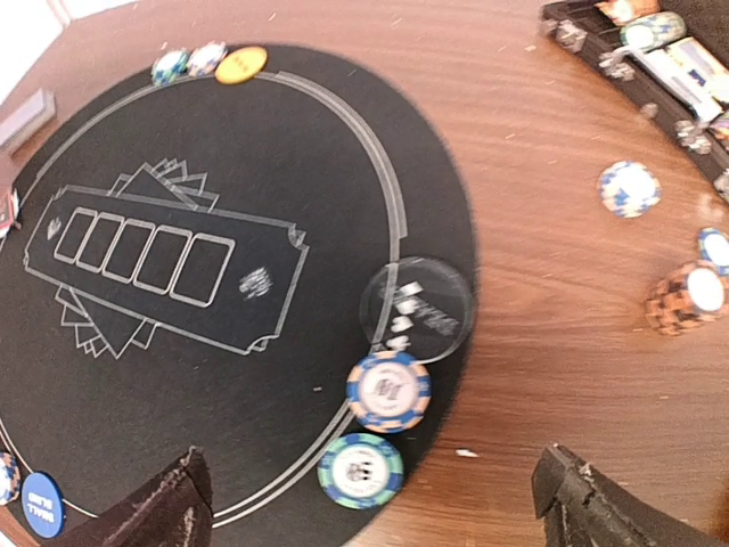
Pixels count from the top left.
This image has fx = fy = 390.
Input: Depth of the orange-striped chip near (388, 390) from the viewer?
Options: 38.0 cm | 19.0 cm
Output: 19.0 cm
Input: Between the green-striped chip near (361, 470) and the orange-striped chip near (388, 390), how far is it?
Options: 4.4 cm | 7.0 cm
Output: 4.4 cm
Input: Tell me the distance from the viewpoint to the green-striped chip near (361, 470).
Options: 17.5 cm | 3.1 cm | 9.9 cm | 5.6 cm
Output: 17.5 cm
